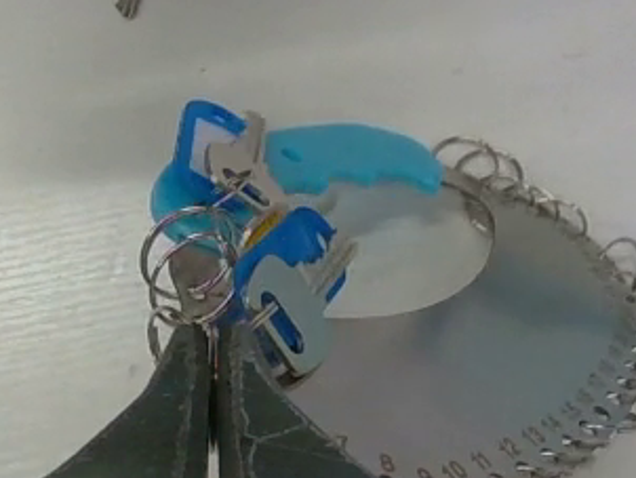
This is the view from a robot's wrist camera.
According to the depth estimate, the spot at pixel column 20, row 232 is 0.256 m from the camera.
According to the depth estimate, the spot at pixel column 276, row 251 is 0.182 m from the camera.
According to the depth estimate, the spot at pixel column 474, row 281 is 0.275 m from the camera.
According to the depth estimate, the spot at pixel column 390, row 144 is 0.269 m from the camera.
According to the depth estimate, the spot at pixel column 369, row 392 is 0.259 m from the camera.
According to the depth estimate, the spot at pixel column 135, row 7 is 0.285 m from the camera.
